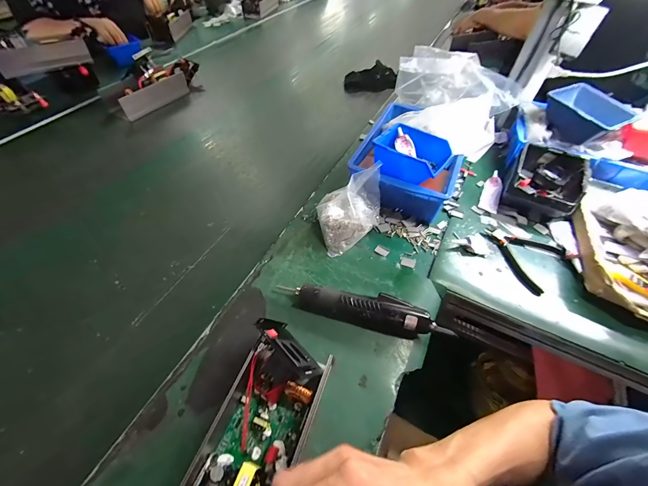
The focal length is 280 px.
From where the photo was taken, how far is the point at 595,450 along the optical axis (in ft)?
0.848

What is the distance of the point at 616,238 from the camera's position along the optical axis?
506mm

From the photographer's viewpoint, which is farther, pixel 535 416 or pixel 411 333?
pixel 411 333

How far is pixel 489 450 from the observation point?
0.269 meters

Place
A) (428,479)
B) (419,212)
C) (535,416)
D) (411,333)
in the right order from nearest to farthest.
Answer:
(428,479), (535,416), (411,333), (419,212)

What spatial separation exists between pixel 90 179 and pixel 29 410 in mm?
853

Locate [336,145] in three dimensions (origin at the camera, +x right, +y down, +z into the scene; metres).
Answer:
(0.046, -0.367, 1.070)

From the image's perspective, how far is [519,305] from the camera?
0.470 metres

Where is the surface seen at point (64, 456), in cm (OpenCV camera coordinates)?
(-32.5, 26.8, 35.5)

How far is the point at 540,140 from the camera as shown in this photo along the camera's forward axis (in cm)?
59.3

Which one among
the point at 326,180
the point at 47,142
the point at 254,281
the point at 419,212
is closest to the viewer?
the point at 254,281

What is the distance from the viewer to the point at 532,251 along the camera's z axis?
20.85 inches

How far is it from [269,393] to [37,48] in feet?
3.504

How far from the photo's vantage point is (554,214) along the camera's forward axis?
0.555m

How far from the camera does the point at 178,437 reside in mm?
347

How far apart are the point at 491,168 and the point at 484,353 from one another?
2.187 feet

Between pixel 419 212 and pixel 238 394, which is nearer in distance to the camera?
pixel 238 394

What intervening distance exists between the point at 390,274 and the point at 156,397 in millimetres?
390

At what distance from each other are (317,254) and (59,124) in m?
0.965

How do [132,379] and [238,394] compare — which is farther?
[132,379]

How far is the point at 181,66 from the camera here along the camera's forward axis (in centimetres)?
89.0

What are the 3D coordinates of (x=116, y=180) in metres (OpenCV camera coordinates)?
(-0.748, -0.224, 1.021)

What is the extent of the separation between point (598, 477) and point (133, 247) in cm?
130.0
